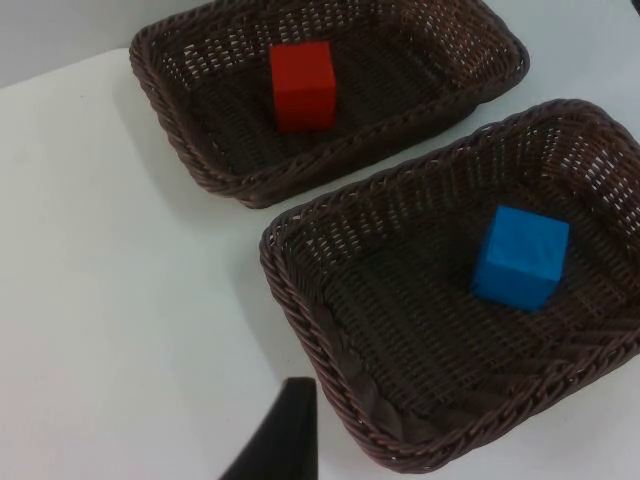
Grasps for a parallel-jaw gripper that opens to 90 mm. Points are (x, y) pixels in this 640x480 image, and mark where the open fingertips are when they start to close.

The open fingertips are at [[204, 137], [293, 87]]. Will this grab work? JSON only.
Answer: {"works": false, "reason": "finger_hits_object"}

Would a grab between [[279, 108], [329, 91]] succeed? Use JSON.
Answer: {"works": false, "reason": "too_narrow"}

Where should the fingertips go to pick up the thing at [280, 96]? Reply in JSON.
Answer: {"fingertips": [[259, 96], [343, 89]]}

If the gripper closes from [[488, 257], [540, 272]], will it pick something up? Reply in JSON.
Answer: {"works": false, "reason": "too_narrow"}

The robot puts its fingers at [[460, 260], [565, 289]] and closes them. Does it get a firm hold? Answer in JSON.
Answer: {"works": true}

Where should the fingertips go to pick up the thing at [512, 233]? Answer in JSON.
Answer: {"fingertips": [[464, 249], [565, 277]]}

